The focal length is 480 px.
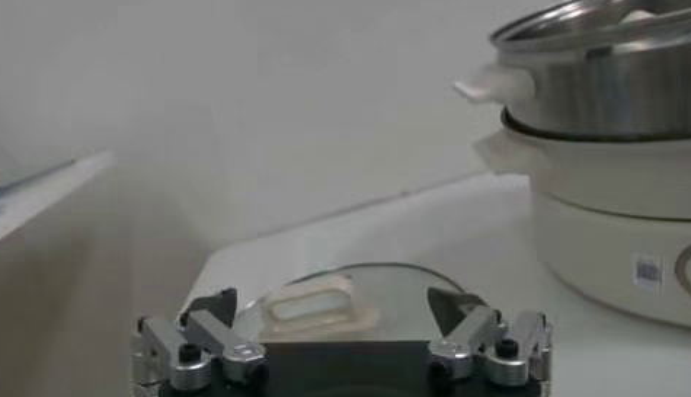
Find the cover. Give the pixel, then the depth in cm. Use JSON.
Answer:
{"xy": [326, 294], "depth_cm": 42.5}

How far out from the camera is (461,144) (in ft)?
2.359

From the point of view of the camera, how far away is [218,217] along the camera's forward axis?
2.473ft

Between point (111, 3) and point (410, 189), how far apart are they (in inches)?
20.21

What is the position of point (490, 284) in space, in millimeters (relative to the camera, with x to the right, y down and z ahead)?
(138, 81, 469)

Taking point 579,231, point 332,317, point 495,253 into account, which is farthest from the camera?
point 495,253

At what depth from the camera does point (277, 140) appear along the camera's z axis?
2.337ft

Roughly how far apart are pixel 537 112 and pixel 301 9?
40.3cm

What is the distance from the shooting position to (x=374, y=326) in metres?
0.457

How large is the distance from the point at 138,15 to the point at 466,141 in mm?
506

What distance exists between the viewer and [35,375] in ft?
2.795

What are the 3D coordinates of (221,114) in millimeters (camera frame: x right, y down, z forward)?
(-185, -126, 698)

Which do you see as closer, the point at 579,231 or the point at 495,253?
the point at 579,231

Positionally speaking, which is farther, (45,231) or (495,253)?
(45,231)

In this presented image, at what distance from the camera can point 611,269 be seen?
36.4cm

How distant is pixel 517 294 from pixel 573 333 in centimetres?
6.8

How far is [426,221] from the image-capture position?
0.637 meters

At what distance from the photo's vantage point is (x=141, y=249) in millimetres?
771
